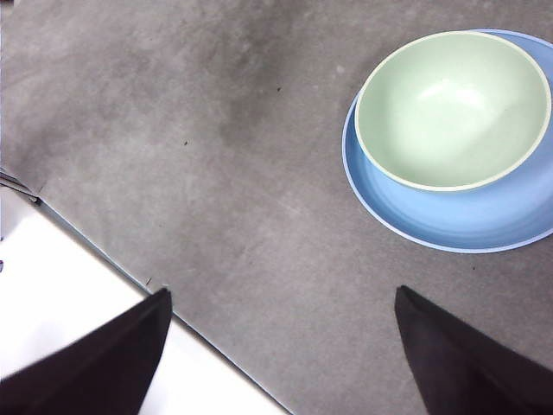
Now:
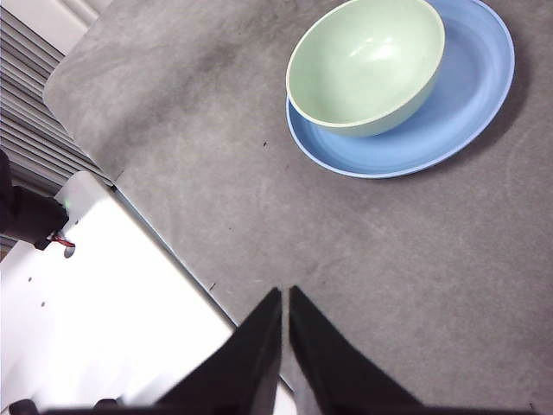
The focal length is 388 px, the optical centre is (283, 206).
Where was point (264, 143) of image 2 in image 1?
[185, 143]
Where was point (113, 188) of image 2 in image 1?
[38, 201]
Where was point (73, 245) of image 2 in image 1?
[2, 262]
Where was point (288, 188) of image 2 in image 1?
[211, 183]
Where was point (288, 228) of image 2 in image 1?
[214, 219]
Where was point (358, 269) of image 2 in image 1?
[279, 246]
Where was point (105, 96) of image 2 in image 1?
[18, 109]
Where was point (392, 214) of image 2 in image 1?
[304, 196]
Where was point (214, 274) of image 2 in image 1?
[149, 270]
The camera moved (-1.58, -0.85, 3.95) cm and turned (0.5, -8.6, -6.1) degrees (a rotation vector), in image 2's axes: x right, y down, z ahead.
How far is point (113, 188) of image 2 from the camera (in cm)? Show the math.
In image 1: (38, 201)
Lens distortion: small
Without the rotation = (38, 201) rotated by (-0.5, 8.6, 6.1) degrees = (114, 184)
Shift in y = 184 - 188 = -4 px, too small to triangulate
Depth ~ 52.4 cm
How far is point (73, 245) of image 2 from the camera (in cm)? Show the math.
In image 1: (2, 262)
Lens distortion: small
Without the rotation = (2, 262) rotated by (-0.5, 8.6, 6.1) degrees = (78, 236)
Shift in y = 236 - 245 = -9 px, too small to triangulate
Depth ~ 49.5 cm
